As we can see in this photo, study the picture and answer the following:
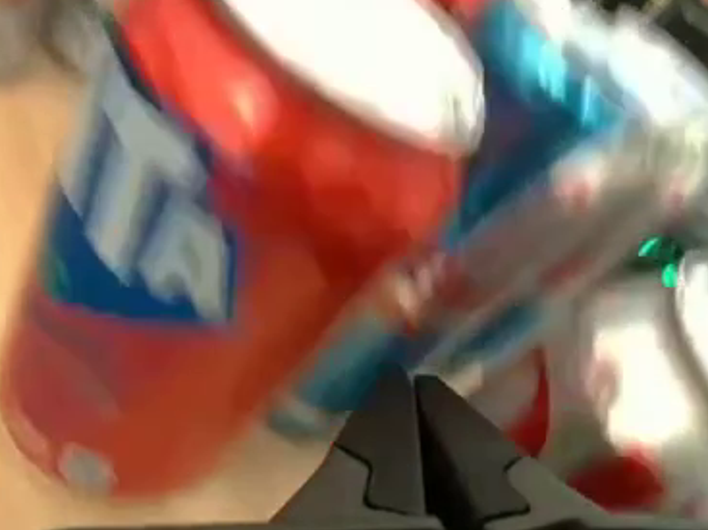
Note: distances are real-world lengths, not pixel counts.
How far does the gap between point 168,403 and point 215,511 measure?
0.165ft

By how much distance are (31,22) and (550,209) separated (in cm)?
17.9

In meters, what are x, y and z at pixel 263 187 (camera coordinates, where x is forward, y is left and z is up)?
(0.089, 0.013, 0.011)

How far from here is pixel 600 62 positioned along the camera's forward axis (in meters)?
0.130

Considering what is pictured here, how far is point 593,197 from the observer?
0.126 m

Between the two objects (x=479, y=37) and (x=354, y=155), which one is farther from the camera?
(x=479, y=37)

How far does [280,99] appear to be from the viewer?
0.289 ft

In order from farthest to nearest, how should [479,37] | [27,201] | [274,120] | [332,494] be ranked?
[27,201]
[479,37]
[274,120]
[332,494]

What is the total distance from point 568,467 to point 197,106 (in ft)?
0.397

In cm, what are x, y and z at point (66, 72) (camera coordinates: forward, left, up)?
(24.0, 10.9, 7.3)

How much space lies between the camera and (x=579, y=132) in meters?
0.119

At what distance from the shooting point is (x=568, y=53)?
12.3 cm

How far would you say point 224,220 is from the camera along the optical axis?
0.307ft

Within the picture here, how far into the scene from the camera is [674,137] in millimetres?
127

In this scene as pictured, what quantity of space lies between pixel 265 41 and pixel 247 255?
31 mm

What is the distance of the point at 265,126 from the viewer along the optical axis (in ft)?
0.287

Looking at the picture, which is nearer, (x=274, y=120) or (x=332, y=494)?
(x=332, y=494)

